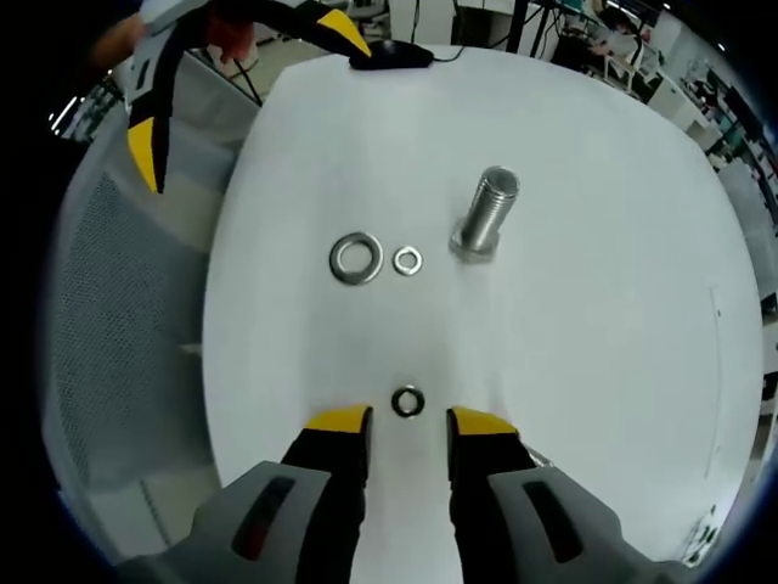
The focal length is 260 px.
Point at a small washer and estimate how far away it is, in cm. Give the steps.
Position in the image: (409, 250)
Opposite edges: (397, 271), (418, 250)
Span in the image = √((418 - 397)² + (271 - 250)²) = 30 px
True span ≈ 1.9 cm
Distance from the camera = focal length × true span / span in the image = 260 × 1.9 / 30 = 16.5 cm
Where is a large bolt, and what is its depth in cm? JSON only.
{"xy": [474, 242], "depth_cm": 14.5}
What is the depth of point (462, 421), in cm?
8.7
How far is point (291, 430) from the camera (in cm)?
13.9
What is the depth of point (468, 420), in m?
0.087
